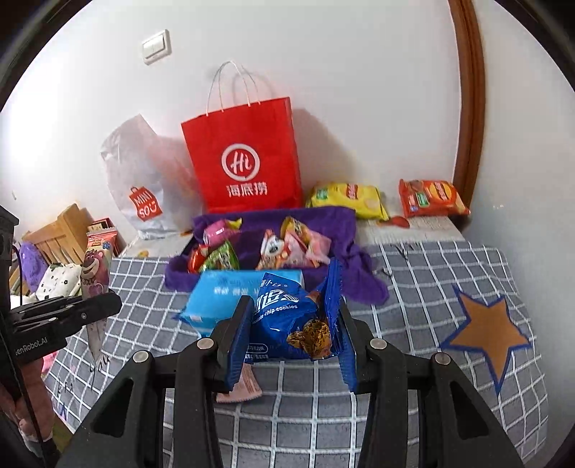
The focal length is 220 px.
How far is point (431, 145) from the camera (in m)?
0.469
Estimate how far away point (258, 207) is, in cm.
50.2
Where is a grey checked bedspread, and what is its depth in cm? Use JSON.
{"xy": [306, 419], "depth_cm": 18.6}
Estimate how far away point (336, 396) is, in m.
0.208
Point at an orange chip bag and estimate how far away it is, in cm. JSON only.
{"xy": [422, 197], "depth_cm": 47.2}
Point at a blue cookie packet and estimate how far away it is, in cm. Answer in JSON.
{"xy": [294, 324], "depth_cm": 9.7}
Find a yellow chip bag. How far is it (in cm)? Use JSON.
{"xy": [362, 198], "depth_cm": 49.3}
